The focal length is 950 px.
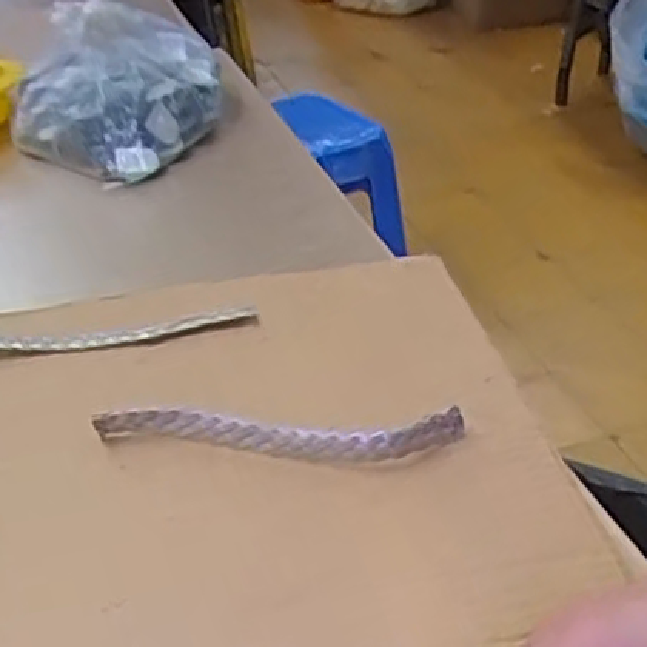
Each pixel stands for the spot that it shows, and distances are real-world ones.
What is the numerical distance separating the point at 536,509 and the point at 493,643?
0.07 m

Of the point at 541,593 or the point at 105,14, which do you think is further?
the point at 105,14

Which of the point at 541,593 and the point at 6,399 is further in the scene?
the point at 6,399

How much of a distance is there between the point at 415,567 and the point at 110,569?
115 millimetres

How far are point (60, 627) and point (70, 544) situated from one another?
0.133ft

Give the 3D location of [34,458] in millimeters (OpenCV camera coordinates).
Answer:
(-127, 59, 411)

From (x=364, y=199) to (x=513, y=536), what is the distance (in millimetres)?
1109

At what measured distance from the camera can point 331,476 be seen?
387 millimetres

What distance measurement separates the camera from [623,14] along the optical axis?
2.20 meters

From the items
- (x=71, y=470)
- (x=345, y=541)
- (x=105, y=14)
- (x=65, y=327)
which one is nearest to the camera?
(x=345, y=541)

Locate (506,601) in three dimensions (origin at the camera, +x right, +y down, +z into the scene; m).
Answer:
(0.065, 0.098, 0.334)

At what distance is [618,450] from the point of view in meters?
1.48

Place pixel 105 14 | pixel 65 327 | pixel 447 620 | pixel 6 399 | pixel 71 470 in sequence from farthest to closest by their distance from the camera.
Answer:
pixel 105 14 → pixel 65 327 → pixel 6 399 → pixel 71 470 → pixel 447 620

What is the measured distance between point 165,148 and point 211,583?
406mm

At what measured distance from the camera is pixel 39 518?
1.253 feet

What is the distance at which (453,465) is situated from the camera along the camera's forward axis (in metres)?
0.39

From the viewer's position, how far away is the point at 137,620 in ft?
1.10

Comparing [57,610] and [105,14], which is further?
[105,14]

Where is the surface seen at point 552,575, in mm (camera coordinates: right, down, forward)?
(83, 91, 343)

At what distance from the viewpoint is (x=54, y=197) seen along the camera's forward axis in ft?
2.20

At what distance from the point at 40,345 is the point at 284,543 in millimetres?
190

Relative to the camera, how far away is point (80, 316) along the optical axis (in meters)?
0.52

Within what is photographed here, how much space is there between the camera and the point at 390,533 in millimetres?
366
